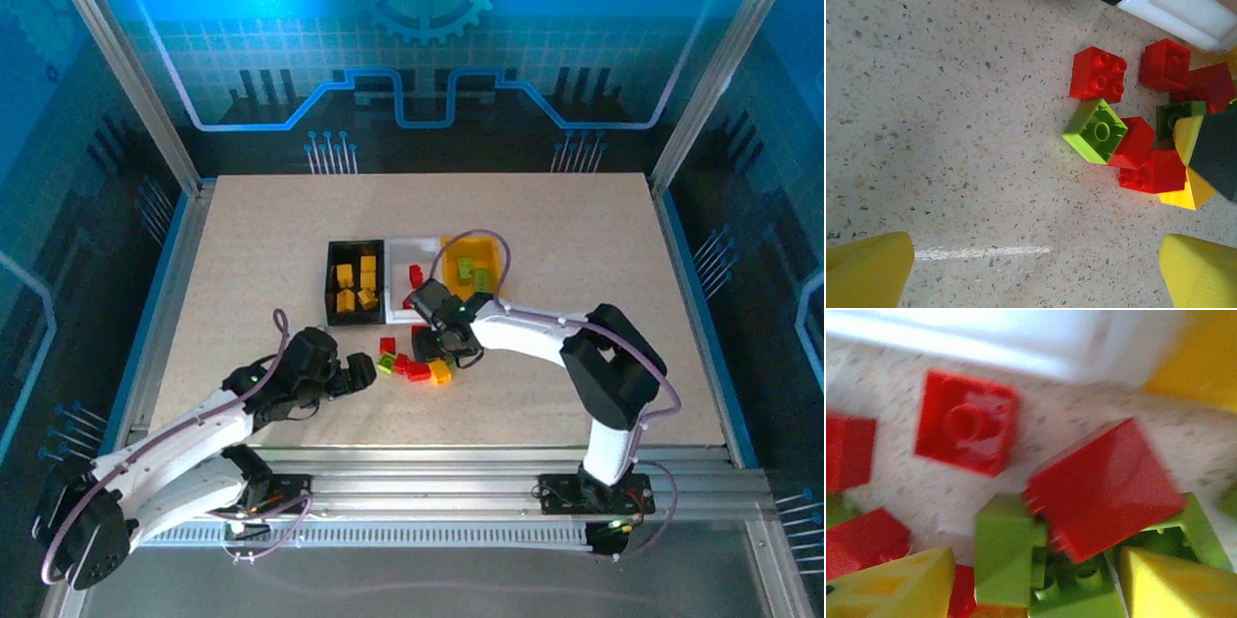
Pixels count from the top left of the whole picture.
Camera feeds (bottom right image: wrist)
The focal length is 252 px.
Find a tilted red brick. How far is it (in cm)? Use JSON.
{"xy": [1102, 496], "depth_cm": 7.7}
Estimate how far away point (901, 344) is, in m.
0.079
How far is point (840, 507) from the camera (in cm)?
11.7
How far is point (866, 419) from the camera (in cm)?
10.8
